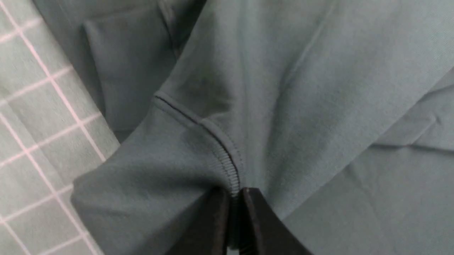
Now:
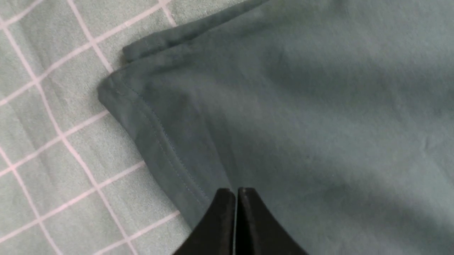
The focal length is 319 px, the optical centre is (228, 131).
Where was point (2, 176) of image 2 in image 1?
out of view
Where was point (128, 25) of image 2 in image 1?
out of view
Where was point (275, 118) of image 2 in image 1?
out of view
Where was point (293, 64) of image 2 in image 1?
out of view
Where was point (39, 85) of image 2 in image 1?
out of view
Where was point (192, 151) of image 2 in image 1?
out of view
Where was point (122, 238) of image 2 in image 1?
out of view
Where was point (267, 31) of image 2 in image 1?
out of view
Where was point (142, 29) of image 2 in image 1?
out of view
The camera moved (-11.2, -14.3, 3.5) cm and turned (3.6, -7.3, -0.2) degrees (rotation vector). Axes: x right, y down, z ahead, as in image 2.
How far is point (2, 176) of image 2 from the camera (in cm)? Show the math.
Same point in image 1: out of view, so can't triangulate
Depth by eye ~ 20.6 cm
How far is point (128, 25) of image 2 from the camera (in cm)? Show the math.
Same point in image 1: out of view, so can't triangulate
Depth by eye ~ 18.2 cm
